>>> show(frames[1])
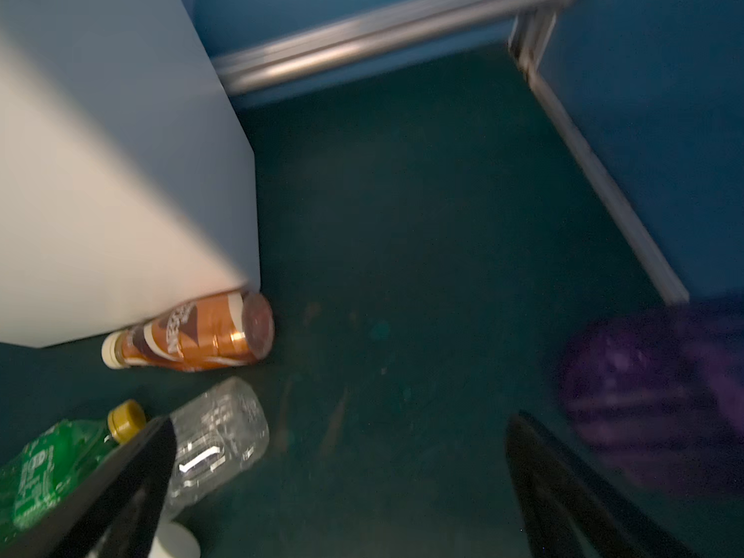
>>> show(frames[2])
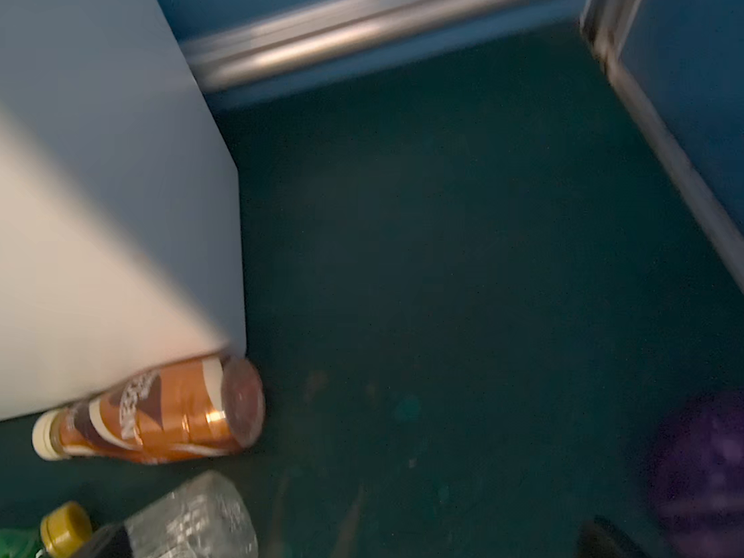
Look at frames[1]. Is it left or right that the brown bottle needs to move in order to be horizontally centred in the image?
Right
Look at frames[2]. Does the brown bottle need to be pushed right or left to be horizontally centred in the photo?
Right
